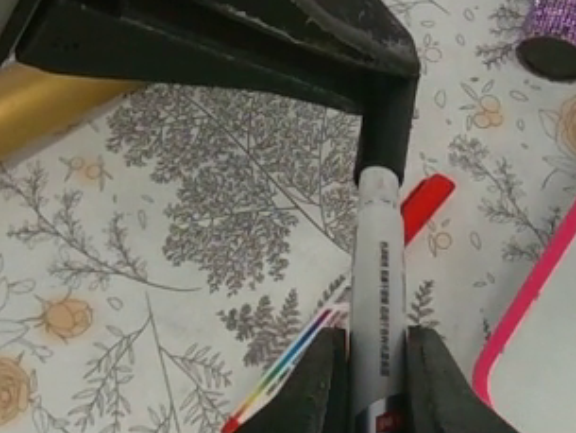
how far away is the spot at pixel (431, 51) from the camera in this shot
In inches, please. Just the number.
Answer: 15.2
Looking from the camera, how much further away is the spot at pixel (520, 176) than the spot at pixel (563, 363)? In inches, please. Just the number.
Answer: 3.3
Which is more close to camera, the spot at pixel (495, 379) or the spot at pixel (235, 121)?
Answer: spot at pixel (495, 379)
What's the z-distance of the spot at pixel (216, 93) from the camera? In inches, please. Just the number.
Answer: 15.2
For this image, determine the depth of the spot at pixel (244, 214). In inches, please. Just the number.
Answer: 14.3
Taking depth into account, what's the distance between the spot at pixel (431, 51) and the spot at pixel (520, 176)? In inches, please. Just the number.
Answer: 3.0
